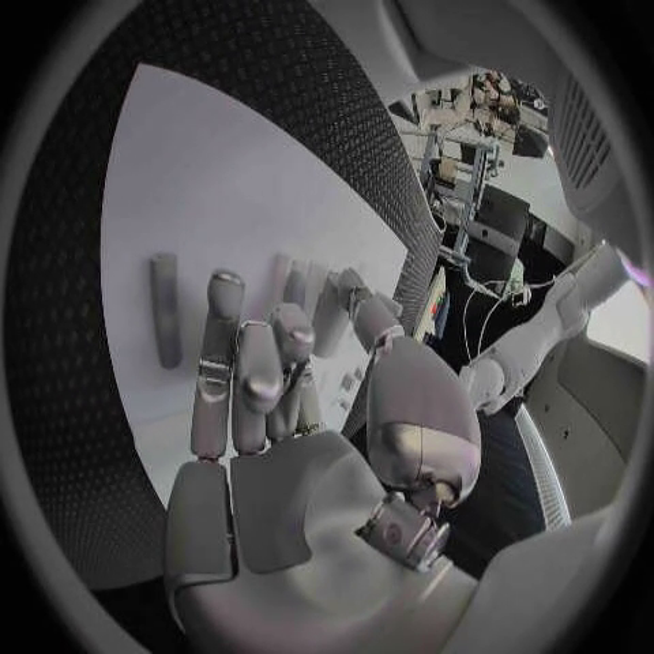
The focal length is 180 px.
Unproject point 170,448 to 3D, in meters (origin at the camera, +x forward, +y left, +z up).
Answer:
(0.110, 0.130, -0.085)

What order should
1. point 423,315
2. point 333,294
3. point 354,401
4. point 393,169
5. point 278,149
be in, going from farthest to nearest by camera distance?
1. point 423,315
2. point 354,401
3. point 393,169
4. point 333,294
5. point 278,149

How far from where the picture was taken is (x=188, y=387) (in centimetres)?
11.0

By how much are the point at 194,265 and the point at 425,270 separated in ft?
1.881

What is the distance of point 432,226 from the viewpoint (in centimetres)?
40.5

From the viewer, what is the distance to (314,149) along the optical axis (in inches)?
4.48

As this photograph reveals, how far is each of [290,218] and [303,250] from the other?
0.082 ft

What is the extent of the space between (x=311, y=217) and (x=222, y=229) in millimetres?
71

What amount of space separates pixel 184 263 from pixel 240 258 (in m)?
0.036

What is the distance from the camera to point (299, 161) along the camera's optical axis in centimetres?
11.0

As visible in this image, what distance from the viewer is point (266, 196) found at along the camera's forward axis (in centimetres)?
10.5

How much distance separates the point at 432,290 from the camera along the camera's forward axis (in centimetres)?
122.0

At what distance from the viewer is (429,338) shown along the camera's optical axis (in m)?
1.721

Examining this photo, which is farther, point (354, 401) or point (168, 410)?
point (354, 401)

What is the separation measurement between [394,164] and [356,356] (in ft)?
0.798

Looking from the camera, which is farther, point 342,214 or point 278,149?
point 342,214

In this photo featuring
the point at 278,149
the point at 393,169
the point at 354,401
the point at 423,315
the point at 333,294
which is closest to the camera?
the point at 278,149

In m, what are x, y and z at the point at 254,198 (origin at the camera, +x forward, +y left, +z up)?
(0.100, 0.043, 0.065)

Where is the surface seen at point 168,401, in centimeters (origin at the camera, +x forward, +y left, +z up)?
(9.9, 11.2, -4.4)

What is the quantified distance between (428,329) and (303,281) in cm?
162.1

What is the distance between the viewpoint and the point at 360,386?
0.406 meters

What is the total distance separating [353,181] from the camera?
0.156m

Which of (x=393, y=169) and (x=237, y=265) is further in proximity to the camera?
(x=393, y=169)
